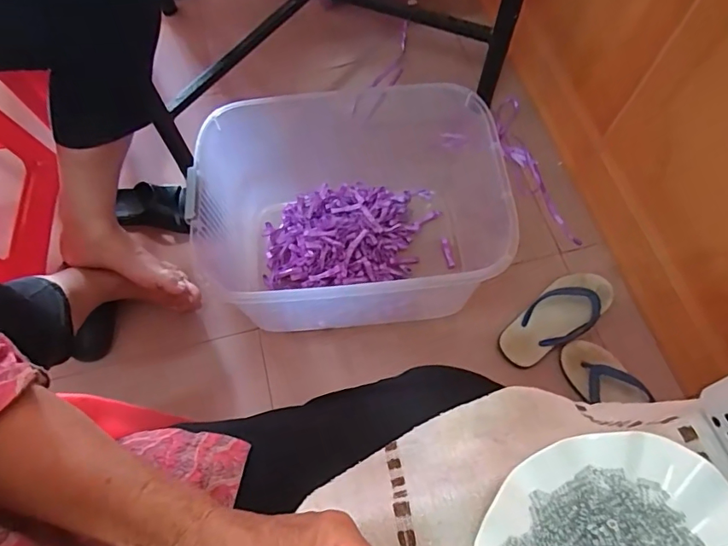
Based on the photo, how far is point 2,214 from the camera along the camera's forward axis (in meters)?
1.12

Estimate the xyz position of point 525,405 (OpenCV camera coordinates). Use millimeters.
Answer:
(145, 120, 434)

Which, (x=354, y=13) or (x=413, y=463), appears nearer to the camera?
(x=413, y=463)

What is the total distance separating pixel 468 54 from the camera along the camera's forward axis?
1103 millimetres

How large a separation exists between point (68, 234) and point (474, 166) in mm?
727

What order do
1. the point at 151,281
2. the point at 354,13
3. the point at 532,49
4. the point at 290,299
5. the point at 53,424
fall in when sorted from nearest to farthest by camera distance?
the point at 53,424 → the point at 290,299 → the point at 151,281 → the point at 532,49 → the point at 354,13

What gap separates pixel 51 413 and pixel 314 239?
0.64 meters

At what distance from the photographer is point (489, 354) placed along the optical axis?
0.86 meters

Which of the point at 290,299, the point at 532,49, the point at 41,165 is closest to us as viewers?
the point at 290,299

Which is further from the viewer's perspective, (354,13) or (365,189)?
(354,13)

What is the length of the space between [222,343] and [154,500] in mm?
629

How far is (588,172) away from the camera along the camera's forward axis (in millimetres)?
950

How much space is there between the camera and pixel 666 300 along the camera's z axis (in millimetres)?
825

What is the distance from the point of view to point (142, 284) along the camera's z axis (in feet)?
2.58

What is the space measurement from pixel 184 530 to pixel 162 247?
0.86m

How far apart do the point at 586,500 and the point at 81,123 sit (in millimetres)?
789

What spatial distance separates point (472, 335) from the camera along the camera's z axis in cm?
86.5

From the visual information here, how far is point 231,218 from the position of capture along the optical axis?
0.93 metres

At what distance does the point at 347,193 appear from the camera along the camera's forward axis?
0.96 m

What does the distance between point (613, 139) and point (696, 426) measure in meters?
0.65

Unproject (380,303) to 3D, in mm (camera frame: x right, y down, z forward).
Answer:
(29, 55, 868)

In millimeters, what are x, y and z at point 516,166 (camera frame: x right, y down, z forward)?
(316, -220, 1010)
